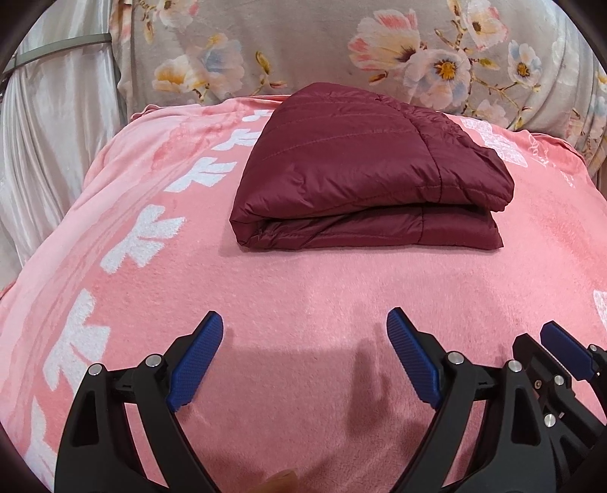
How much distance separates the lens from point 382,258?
17.2cm

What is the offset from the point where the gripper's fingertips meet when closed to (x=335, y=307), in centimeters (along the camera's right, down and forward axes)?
(2.1, 0.5, 1.7)

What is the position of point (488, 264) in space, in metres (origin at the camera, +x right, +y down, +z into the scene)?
(0.159, 0.016, 0.154)

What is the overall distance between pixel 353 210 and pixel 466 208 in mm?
99

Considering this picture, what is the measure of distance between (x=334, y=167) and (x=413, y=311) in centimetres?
11.2

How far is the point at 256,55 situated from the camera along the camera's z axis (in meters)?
0.435

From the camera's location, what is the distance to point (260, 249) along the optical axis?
0.631ft

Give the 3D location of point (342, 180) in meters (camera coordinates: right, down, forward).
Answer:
(0.026, -0.044, 0.152)

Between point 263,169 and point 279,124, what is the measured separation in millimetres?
83

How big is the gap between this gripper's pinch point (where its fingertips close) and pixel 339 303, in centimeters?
3.0

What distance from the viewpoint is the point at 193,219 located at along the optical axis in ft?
0.780

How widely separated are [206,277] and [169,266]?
47 mm

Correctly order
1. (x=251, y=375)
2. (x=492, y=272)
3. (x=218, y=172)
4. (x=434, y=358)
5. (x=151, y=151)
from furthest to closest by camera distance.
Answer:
(x=151, y=151)
(x=218, y=172)
(x=492, y=272)
(x=251, y=375)
(x=434, y=358)

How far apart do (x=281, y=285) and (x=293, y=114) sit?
0.616 ft

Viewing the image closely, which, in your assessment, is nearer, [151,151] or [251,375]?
[251,375]

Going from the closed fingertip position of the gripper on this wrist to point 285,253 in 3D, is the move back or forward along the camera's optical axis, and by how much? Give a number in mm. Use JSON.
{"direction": "forward", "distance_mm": 56}

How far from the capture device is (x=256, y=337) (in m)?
0.136

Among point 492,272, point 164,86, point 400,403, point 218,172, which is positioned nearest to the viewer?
point 400,403

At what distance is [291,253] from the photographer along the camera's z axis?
0.609ft

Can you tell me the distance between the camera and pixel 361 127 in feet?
0.590

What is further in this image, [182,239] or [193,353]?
[182,239]

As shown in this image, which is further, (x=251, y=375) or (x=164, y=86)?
(x=164, y=86)

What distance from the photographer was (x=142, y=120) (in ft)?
1.464

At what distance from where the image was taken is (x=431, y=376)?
2.50 inches

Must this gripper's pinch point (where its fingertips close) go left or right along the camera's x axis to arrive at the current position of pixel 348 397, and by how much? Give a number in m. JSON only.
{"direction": "right", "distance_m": 0.024}

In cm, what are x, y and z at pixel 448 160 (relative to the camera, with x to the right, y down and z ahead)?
(10.9, -6.5, 14.4)

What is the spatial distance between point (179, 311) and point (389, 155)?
7.56 inches
